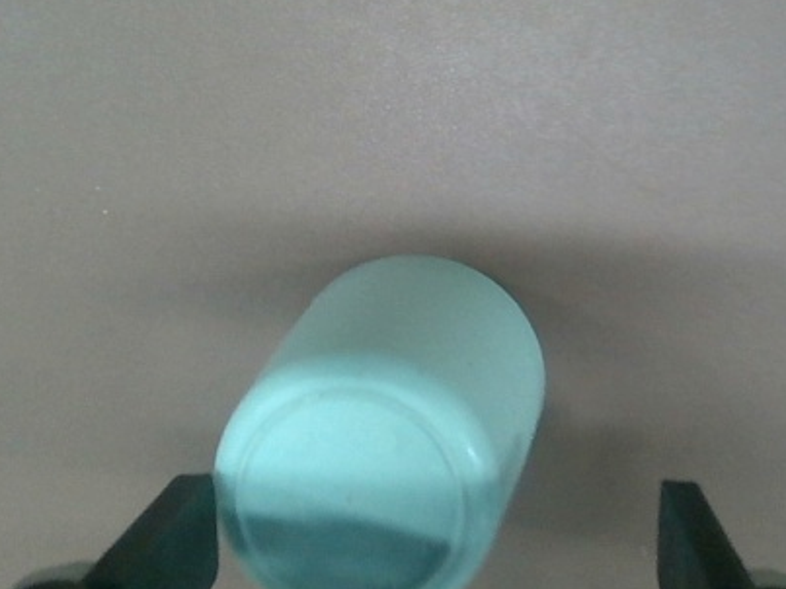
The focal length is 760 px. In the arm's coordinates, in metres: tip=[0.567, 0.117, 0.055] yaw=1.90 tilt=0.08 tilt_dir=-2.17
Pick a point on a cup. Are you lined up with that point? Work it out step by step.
Cup: at (375, 447)
Spot straight below the gripper: (444, 500)
Gap right in the image ~ -0.009 m
Gap up in the image ~ 0.022 m
Image right, in the arm's axes = (cos(yaw), sin(yaw)) = (cos(1.90), sin(1.90)) = (-0.323, 0.946)
Image up, in the arm's axes = (-sin(yaw), cos(yaw)) = (-0.946, -0.323)
Move = gap right * image right + gap up * image up = -0.009 * (-0.323, 0.946) + 0.022 * (-0.946, -0.323) = (-0.018, -0.016) m
New position = tip + move = (0.567, 0.117) + (-0.018, -0.016) = (0.549, 0.101) m
Distance to move = sqrt((-0.018)**2 + (-0.016)**2) = 0.024 m
Lined up (within 0.02 m)? 0.024 >= 0.02, so no
